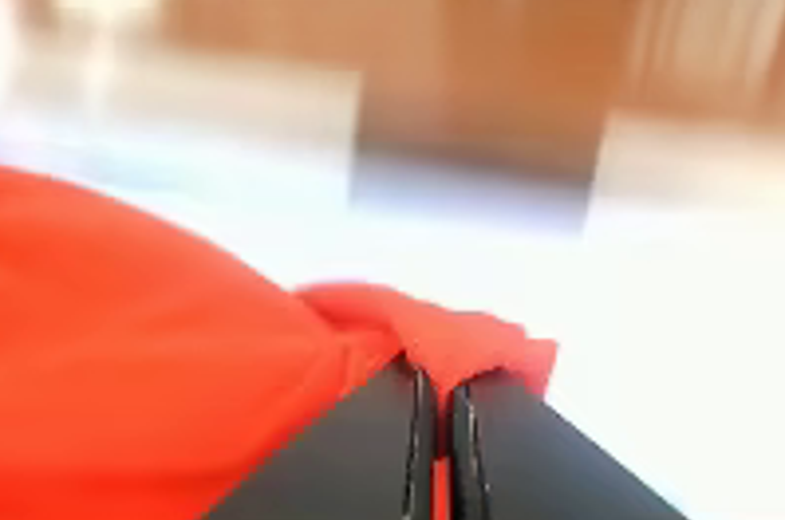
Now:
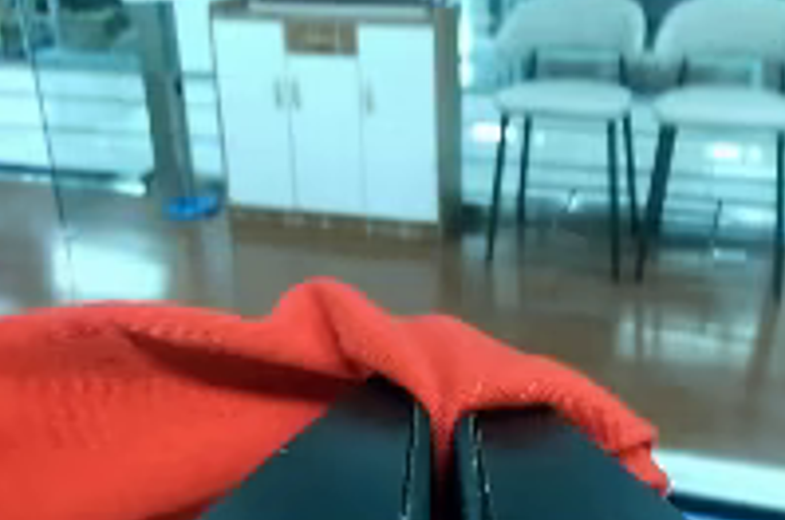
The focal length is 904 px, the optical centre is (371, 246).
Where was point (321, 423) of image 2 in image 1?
on the gripper
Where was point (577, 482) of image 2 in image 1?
on the gripper
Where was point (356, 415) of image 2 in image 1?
on the gripper
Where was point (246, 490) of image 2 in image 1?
on the gripper
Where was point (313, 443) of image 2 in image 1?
on the gripper
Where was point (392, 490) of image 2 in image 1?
on the gripper
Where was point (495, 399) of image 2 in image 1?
on the gripper
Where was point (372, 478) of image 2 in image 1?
on the gripper
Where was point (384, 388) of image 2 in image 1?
on the gripper
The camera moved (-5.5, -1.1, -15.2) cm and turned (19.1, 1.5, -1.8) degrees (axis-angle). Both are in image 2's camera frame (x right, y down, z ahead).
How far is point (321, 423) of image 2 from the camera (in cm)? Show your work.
Match in image 1: it moves with the camera, so can't triangulate
Depth by eye ≈ 13.1 cm
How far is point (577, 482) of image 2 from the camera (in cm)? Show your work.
Match in image 1: it moves with the camera, so can't triangulate
Depth by eye ≈ 11.4 cm
